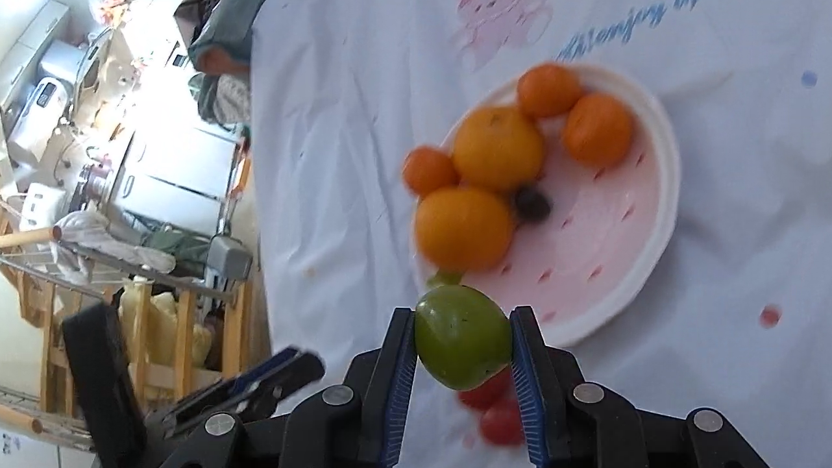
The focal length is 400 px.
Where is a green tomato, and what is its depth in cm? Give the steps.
Position in the image: (459, 336)
Edges: (436, 381), (485, 295)
Size in the image = sqrt((485 - 436)**2 + (381 - 295)**2) = 99 px
Real size ~ 2.9 cm
Distance from the camera = focal length * real size / size in the image = 400 * 2.9 / 99 = 11.7 cm
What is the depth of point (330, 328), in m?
0.333
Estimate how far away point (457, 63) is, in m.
0.361
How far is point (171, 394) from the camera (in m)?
1.264
